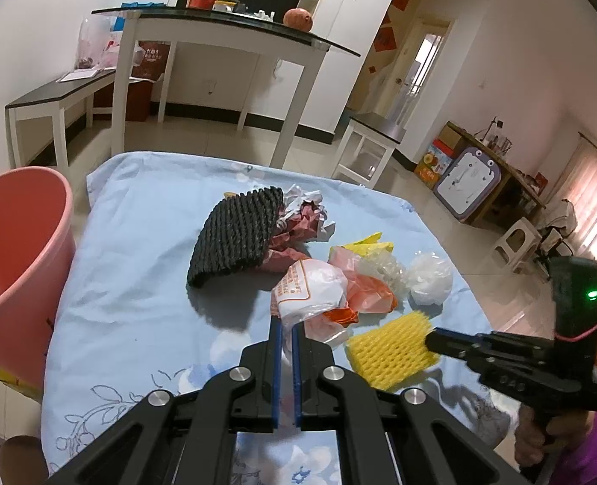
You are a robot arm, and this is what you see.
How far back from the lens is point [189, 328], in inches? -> Around 7.1 inches.
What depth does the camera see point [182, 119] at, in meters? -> Its depth is about 1.652 meters.
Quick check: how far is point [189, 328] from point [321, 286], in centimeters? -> approx 11.1 centimeters
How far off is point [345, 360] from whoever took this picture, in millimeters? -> That's 206 millimeters.
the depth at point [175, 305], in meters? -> About 0.189 meters.
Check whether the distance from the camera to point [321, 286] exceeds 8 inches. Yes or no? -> no
